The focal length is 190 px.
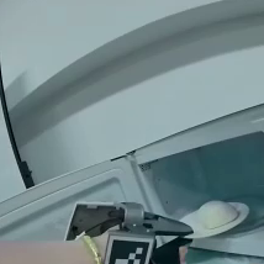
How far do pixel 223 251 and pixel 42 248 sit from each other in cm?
29.6

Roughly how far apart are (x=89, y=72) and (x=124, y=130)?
0.35m

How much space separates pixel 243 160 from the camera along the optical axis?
453mm

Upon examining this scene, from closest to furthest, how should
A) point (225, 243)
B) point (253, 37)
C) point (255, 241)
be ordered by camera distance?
point (255, 241) → point (225, 243) → point (253, 37)

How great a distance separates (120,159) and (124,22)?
0.64 m

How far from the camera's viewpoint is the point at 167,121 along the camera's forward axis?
2.791ft

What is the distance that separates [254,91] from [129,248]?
0.81 metres

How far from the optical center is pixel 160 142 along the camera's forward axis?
1.138 ft

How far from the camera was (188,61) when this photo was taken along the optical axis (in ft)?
2.70

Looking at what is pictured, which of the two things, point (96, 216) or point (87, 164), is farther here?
point (87, 164)

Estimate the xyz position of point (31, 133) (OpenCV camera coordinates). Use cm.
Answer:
(-62.1, -1.0, 117.5)

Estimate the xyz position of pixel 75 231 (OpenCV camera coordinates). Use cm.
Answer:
(-9.2, 14.2, 26.0)

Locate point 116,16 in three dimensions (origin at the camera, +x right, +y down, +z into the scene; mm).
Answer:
(-84, -490, 800)

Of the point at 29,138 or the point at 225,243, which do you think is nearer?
the point at 225,243

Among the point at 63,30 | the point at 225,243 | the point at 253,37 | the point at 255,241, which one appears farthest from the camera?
the point at 63,30

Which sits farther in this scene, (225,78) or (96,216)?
(225,78)

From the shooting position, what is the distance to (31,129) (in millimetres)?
1174

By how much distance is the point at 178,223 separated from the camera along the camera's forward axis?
268 millimetres

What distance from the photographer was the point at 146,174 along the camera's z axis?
1.377 ft

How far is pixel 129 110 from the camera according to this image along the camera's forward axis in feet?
3.03

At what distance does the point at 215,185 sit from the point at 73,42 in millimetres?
855

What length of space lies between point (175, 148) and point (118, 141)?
637 mm

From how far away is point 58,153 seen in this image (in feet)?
3.57
